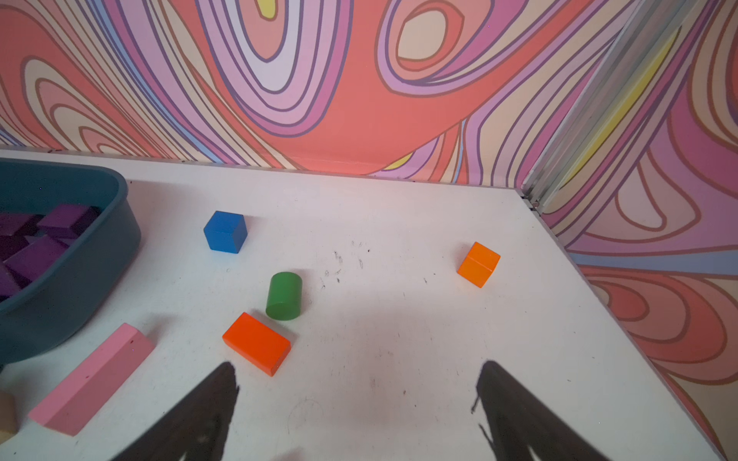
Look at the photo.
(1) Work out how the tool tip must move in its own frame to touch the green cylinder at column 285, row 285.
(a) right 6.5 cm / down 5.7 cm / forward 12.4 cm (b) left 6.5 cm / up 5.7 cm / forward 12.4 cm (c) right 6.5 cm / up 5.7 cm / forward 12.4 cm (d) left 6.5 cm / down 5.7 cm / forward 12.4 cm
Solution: d
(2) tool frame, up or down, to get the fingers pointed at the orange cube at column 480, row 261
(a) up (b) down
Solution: b
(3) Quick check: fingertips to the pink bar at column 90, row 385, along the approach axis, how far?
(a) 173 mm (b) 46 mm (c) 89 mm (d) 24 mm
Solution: b
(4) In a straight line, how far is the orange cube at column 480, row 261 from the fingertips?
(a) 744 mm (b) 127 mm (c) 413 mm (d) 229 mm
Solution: d
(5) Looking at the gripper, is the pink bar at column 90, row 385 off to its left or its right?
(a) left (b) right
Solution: a
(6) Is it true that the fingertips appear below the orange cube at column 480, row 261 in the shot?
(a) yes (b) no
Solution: a
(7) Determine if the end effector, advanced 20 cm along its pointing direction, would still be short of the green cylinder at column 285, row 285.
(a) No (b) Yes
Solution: a
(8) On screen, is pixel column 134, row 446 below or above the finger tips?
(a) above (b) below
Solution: b
